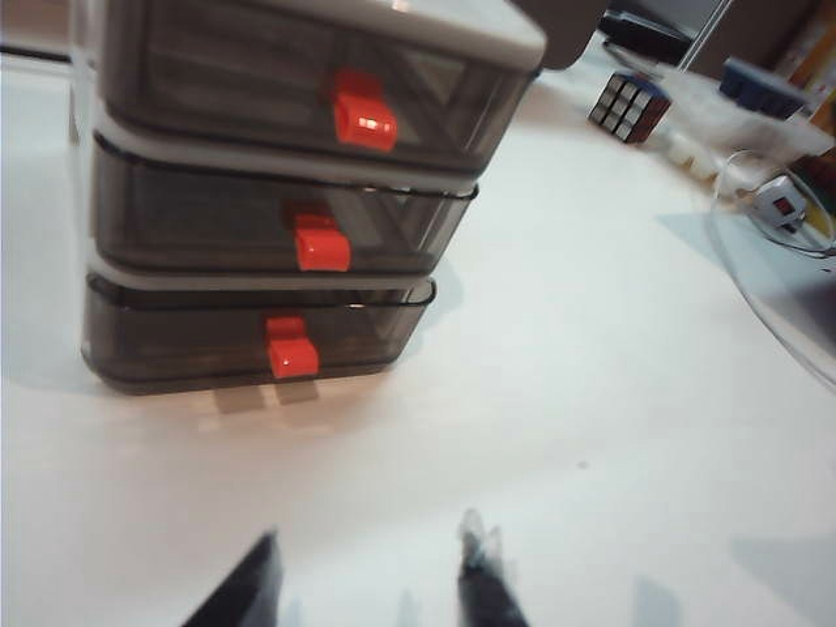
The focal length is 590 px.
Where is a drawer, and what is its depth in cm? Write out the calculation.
Location: (281, 183)
Edge pixels: (90, 199), (443, 249)
Span in the image = √((443 − 90)² + (249 − 199)²) = 357 px
Real span ≈ 12.8 cm
Distance from the camera = focal length × real span / span in the image = 590 × 12.8 / 357 = 21.2 cm
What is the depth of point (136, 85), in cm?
15.6
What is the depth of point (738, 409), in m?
0.376
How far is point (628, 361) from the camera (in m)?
0.368
